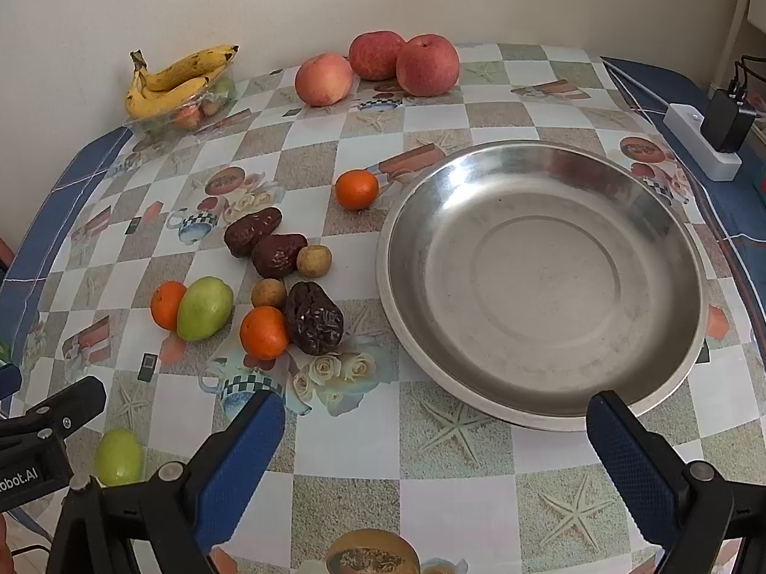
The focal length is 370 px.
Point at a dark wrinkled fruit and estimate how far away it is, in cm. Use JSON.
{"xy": [316, 322], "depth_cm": 21.0}
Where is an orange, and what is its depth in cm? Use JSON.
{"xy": [165, 297], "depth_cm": 22.8}
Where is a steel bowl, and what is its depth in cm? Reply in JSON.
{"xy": [539, 281], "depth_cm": 25.3}
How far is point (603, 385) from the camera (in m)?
0.21
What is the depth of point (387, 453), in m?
0.20
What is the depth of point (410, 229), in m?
0.26
